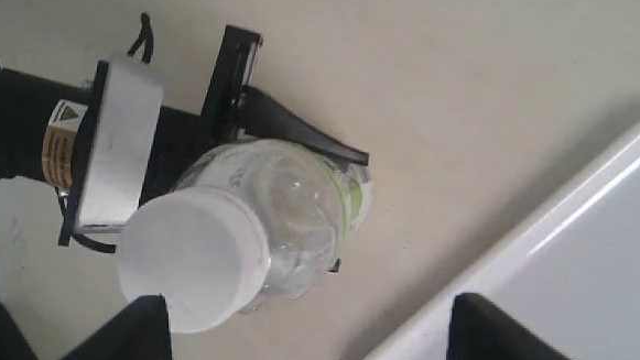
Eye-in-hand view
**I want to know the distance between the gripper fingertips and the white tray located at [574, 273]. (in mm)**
235

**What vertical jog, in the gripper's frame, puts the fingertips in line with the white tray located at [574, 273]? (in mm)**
down by 79

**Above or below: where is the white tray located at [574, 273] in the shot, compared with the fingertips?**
above

